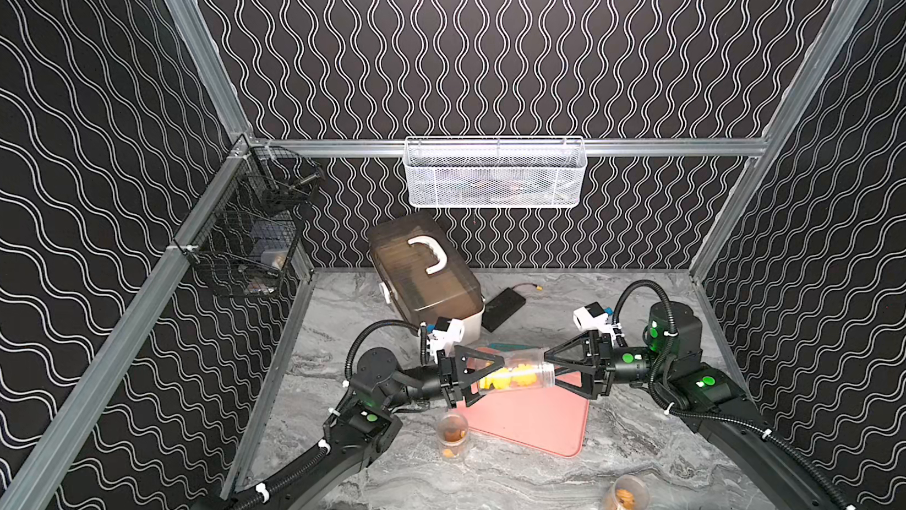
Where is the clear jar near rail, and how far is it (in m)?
(626, 498), 0.773 m
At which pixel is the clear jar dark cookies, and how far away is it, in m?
(452, 427), 0.926 m
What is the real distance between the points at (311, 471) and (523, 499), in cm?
47.7
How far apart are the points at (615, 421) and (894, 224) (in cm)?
59.3
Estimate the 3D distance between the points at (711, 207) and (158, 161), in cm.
123.1
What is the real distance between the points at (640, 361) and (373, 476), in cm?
59.0
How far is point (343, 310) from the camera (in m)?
1.140
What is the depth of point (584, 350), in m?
0.613
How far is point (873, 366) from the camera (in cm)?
68.6
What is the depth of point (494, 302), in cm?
112.4
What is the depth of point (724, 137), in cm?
95.2
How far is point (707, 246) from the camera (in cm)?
116.9
